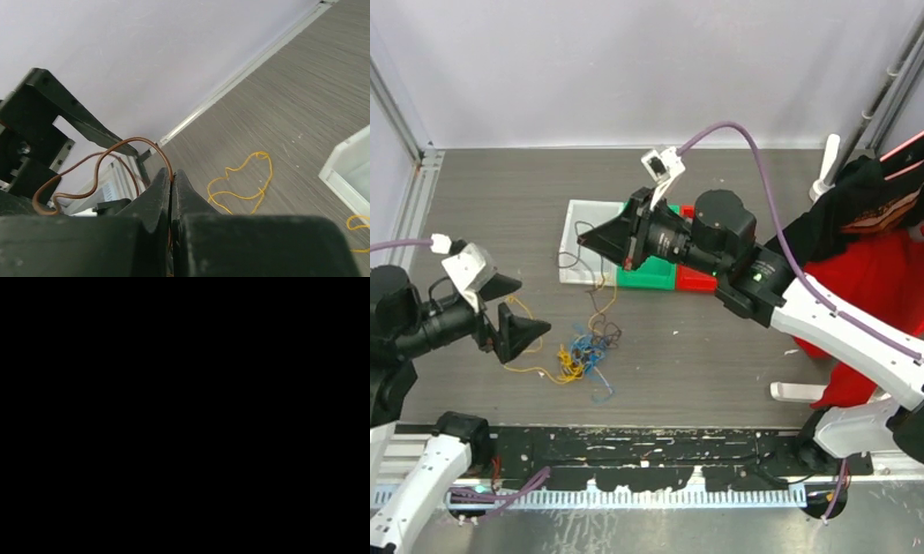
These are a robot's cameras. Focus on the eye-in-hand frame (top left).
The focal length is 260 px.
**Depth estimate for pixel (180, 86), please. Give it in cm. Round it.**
74

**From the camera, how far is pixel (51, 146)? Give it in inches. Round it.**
10

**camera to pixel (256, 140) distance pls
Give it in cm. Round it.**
56

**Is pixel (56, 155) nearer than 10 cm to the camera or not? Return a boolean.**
false

